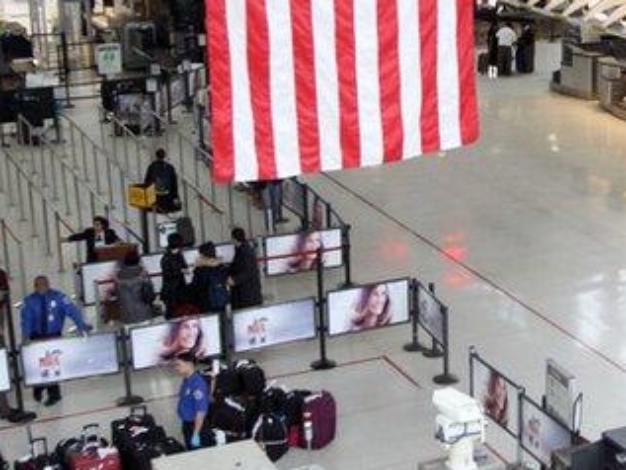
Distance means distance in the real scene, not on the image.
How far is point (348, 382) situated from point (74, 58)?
24.2 m

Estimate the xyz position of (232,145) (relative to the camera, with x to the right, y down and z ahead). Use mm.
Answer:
(-508, -580, 9334)

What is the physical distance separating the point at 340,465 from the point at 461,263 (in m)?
5.88

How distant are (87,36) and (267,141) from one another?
102ft

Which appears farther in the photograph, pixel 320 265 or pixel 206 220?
pixel 206 220

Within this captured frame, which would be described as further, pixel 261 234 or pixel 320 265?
pixel 261 234

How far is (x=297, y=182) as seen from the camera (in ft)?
66.5

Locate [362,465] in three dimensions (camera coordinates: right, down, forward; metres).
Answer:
(0.46, 2.07, 13.12)

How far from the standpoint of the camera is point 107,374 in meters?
14.7

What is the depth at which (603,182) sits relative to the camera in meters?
22.0

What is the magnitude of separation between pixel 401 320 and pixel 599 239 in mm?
4637

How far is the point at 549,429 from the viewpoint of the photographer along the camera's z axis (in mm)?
11187

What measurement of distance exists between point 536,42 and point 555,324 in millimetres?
17379

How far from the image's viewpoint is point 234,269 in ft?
54.7

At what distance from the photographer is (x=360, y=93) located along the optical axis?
9.75m

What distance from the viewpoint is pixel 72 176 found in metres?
24.3

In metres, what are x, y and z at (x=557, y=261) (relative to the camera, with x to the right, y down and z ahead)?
(3.15, 0.36, 18.29)

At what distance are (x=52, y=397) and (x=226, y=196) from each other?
26.0 feet

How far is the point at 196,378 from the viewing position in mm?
12966

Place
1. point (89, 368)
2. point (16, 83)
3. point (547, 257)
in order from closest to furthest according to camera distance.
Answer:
point (89, 368) < point (547, 257) < point (16, 83)

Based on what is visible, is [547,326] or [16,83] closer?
[547,326]

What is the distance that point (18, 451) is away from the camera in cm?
1402

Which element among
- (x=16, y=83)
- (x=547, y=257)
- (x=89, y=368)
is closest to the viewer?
(x=89, y=368)
